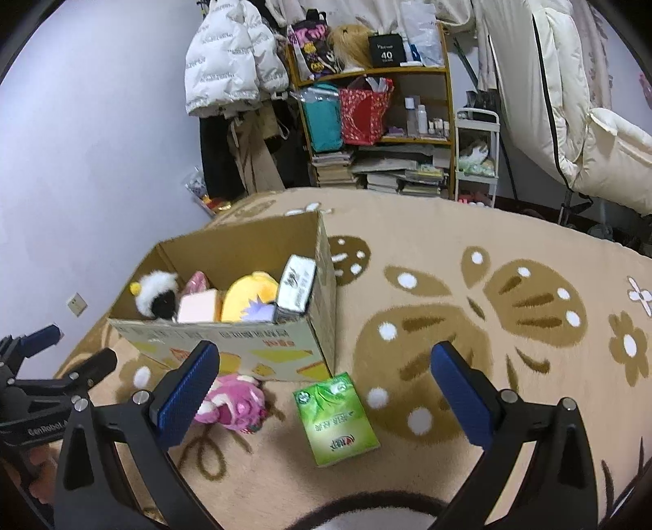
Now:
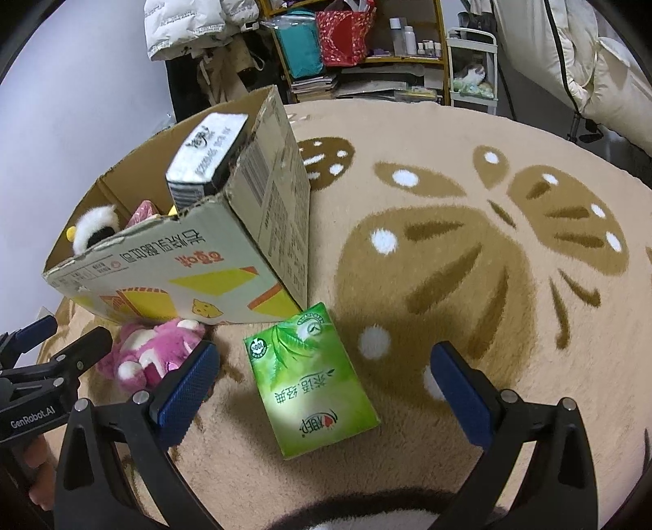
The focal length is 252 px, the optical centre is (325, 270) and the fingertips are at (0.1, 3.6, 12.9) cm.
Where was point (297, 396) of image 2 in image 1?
[330, 426]
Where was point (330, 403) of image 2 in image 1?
[350, 431]
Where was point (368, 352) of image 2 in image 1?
[373, 403]
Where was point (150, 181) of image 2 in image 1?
[207, 259]
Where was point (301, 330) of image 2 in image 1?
[333, 388]
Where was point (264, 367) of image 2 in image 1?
[308, 409]
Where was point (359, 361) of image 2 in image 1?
[367, 408]
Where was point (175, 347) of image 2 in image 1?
[244, 394]
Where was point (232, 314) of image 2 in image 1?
[282, 375]
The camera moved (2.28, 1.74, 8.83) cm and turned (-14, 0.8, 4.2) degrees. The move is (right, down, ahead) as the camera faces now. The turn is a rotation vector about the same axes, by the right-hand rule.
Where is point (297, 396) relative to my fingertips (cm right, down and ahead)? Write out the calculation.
In image 1: (330, 426)
Lens distortion: too large to triangulate
Depth ≈ 11.4 cm
Right of the camera ≈ -1.4 cm
Down from the camera ≈ 6.3 cm
From the fingertips = (right, down, depth) − fingertips = (-1.4, 6.3, 11.4) − (0.1, 3.6, 12.9) = (-1.5, 2.7, -1.5) cm
Would the fingertips close on that exact spot? no
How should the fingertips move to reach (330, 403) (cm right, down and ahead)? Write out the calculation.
In image 1: (350, 431)
Lens distortion: too large to triangulate
Depth ≈ 11.0 cm
Right of the camera ≈ 0.2 cm
Down from the camera ≈ 6.4 cm
From the fingertips = (right, down, depth) − fingertips = (0.2, 6.4, 11.0) − (0.1, 3.6, 12.9) = (0.1, 2.8, -1.9) cm
Would the fingertips close on that exact spot? no
